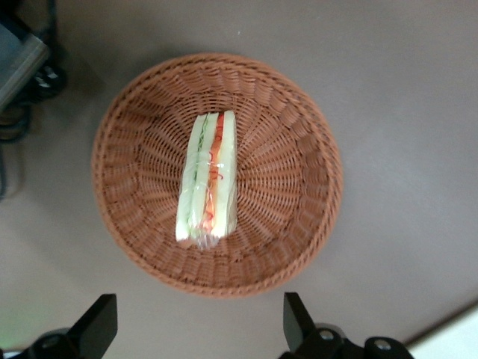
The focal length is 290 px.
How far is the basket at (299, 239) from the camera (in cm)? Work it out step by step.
Real span ≈ 29.1 cm
Edge pixels: (111, 105), (322, 245)
Span in the image = √((322 − 111)² + (245 − 105)²) = 253 px
Depth = focal length × real span ÷ span in the image = 290 × 29.1 ÷ 253 = 33.4 cm
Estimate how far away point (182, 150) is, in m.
0.37
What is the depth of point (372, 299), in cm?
41.4
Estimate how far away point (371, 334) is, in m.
0.43
